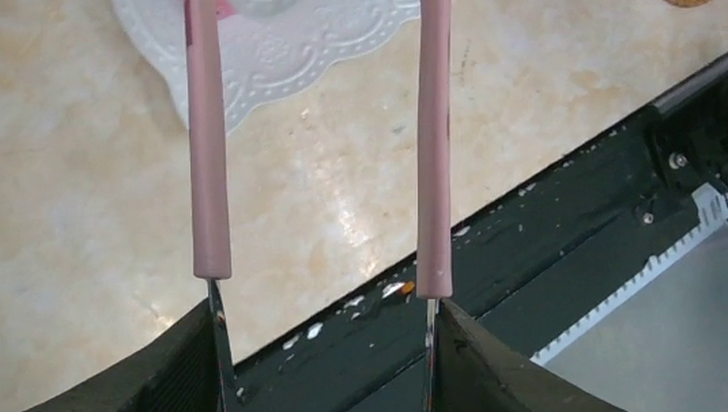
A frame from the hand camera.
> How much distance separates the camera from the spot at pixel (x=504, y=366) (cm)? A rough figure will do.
10 cm
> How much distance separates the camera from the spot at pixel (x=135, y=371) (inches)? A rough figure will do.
4 in
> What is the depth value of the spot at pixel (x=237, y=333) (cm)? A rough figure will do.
35 cm
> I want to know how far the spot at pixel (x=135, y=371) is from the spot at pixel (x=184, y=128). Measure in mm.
255 mm
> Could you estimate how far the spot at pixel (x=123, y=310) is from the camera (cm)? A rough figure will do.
32 cm
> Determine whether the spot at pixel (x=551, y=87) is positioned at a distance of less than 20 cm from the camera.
no
